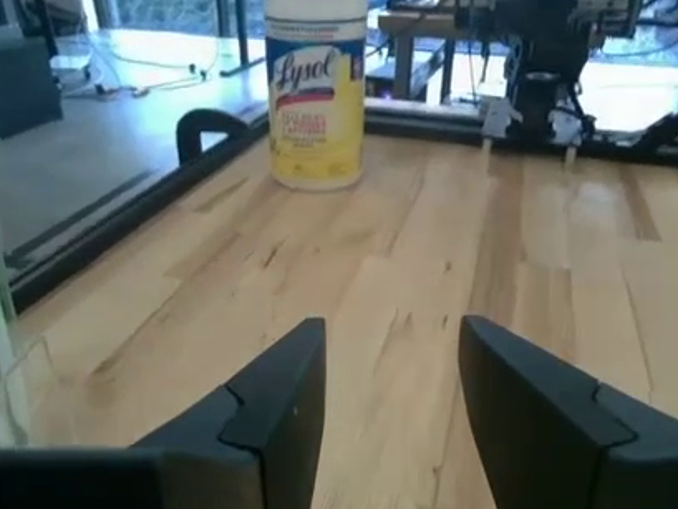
Operator: From the viewpoint of this shot, is the spot at (620, 405) under 10 centimeters away?
Robot: yes
Operator: Which has more distance from the camera: the spot at (247, 38) or the spot at (221, 224)?
Robot: spot at (247, 38)
Operator: Please tell me the depth of the spot at (416, 412) as seen from the camera. (in centimeters) Just the number.
Robot: 32.8
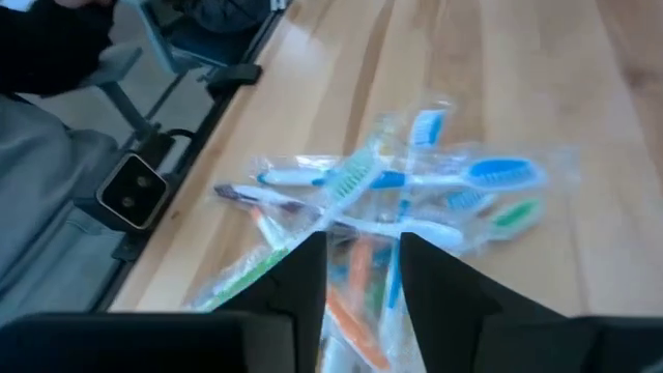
Operator: From the viewpoint of this shot, is the spot at (558, 237) under 41 centimeters away?
Robot: yes
Operator: Which has more distance from the camera: the spot at (317, 208) or the spot at (377, 66)?
Robot: spot at (377, 66)
Operator: Please tell me the depth of the spot at (485, 206) as seen from the camera. (in centimeters) Just the number.
Robot: 19.1
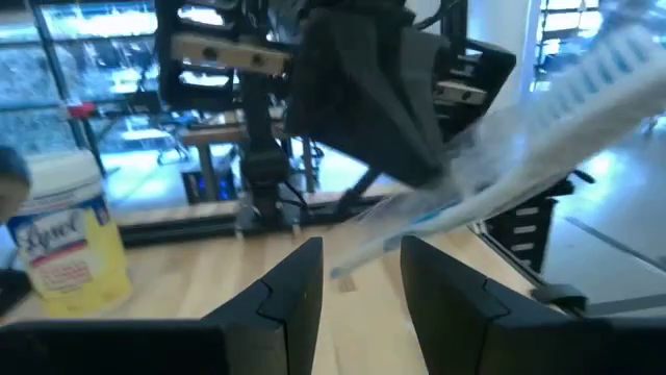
Operator: From the viewpoint of this shot, is the spot at (204, 144) under 140 centimeters away?
Robot: no
Operator: Which has more distance from the camera: the spot at (239, 275) or the spot at (610, 185)?
Robot: spot at (610, 185)
Operator: Please tell me the depth of the spot at (500, 84) as seen from the camera. (in centimeters) Just the number.
Robot: 19.8
